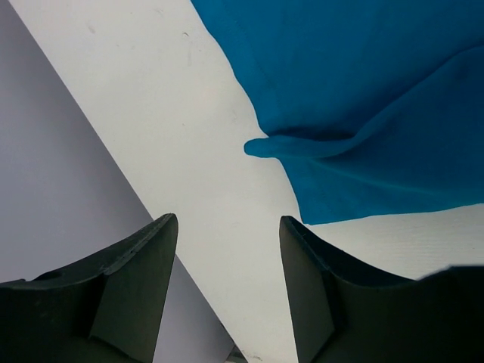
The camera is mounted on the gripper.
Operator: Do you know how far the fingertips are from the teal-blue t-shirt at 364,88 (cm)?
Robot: 10.2 cm
